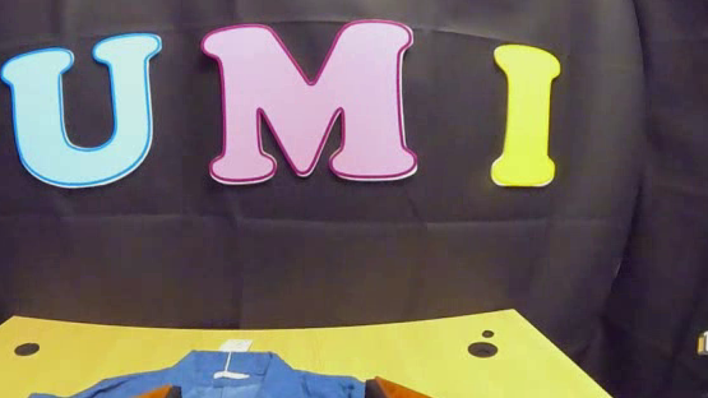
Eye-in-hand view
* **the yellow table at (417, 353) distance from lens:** 63.5 centimetres
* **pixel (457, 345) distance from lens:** 66.2 centimetres
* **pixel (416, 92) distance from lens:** 68.4 centimetres
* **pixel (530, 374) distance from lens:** 54.4 centimetres
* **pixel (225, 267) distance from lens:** 70.9 centimetres
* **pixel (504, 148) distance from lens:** 71.9 centimetres
